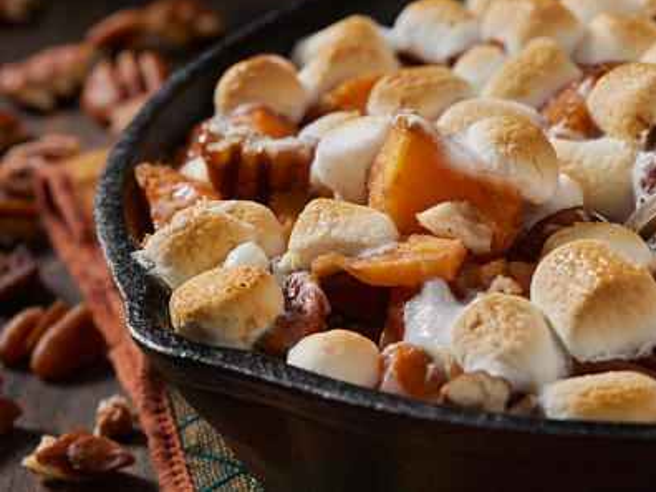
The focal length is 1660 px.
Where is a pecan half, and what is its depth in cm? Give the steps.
Position in the image: (159, 25)
Edge pixels: (86, 35), (221, 17)
Size in pixels = √((221 − 86)² + (35 − 17)²) = 136 px
True size ≈ 3.7 cm
Depth = focal length × true size ÷ size in pixels = 1660 × 3.7 ÷ 136 = 45.2 cm
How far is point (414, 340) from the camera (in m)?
0.238
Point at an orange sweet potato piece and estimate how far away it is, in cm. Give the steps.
Position in the image: (400, 262)
Edge pixels: (313, 270), (464, 257)
Size in pixels = √((464 − 313)² + (270 − 257)²) = 152 px
True size ≈ 2.2 cm
Depth = focal length × true size ÷ size in pixels = 1660 × 2.2 ÷ 152 = 24.0 cm
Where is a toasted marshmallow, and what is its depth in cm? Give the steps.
Position in the image: (209, 239)
Edge pixels: (141, 259), (275, 219)
Size in pixels = √((275 − 141)² + (259 − 219)²) = 140 px
True size ≈ 2.2 cm
Depth = focal length × true size ÷ size in pixels = 1660 × 2.2 ÷ 140 = 26.1 cm
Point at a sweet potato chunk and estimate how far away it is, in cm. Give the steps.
Position in the image: (438, 183)
Edge pixels: (378, 156), (520, 221)
Size in pixels = √((520 − 378)² + (221 − 156)²) = 156 px
True size ≈ 2.4 cm
Depth = focal length × true size ÷ size in pixels = 1660 × 2.4 ÷ 156 = 25.5 cm
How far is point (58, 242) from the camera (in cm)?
35.2
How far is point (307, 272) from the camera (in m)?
0.251
